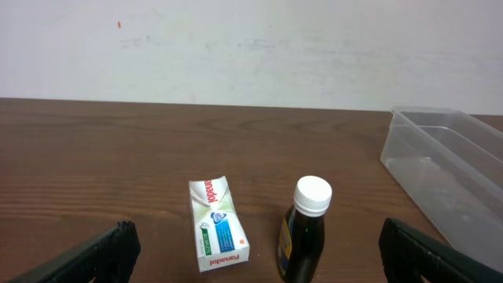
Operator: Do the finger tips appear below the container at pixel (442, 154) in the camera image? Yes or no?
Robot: Yes.
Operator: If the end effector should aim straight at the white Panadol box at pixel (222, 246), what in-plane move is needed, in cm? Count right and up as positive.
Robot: [-2.9, -12.8]
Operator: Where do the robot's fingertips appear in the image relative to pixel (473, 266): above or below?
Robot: Above.
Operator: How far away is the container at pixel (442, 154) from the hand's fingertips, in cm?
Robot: 31.6
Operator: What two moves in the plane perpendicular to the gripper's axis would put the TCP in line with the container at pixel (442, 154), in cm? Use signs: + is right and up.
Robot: [+23.1, -7.7]
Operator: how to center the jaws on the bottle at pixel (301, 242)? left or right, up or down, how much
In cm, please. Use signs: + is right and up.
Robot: [+4.2, -10.2]
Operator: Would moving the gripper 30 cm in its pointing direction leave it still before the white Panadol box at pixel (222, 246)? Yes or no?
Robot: No.
